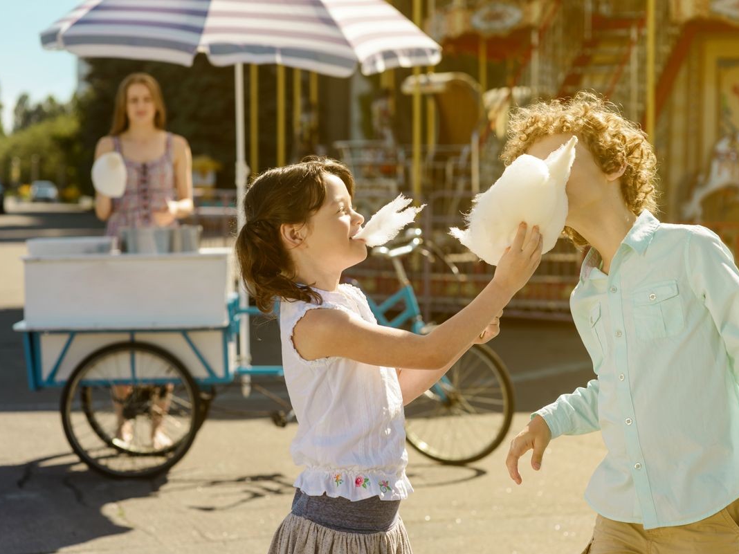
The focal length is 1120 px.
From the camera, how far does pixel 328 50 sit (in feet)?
23.0

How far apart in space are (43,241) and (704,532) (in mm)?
4391

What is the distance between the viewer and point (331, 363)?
2.59 metres

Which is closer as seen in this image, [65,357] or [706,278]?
[706,278]

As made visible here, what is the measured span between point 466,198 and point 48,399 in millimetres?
6945

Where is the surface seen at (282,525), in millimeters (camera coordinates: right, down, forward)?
(-200, 573, 2573)

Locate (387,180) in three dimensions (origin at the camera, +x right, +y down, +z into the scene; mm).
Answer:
(211, -1159, 13366)

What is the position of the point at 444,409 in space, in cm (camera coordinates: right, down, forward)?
(42, 74, 622)

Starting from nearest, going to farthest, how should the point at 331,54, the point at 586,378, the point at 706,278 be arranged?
1. the point at 706,278
2. the point at 331,54
3. the point at 586,378

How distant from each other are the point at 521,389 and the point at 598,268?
5.73 m

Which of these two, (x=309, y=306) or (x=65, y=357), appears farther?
(x=65, y=357)

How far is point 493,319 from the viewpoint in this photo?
8.13 ft

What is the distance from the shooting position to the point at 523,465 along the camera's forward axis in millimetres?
6137

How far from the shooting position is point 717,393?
8.05 ft

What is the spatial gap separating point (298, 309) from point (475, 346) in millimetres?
3317

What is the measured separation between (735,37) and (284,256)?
1268 cm

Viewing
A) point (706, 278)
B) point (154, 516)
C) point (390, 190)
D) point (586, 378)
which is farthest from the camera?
point (390, 190)

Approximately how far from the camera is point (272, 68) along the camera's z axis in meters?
34.7

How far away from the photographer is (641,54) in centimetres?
1389

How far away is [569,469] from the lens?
5.99 meters

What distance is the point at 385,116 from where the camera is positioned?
15.0 metres

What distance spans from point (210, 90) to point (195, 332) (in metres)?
31.2

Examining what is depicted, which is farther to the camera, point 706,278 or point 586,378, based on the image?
point 586,378
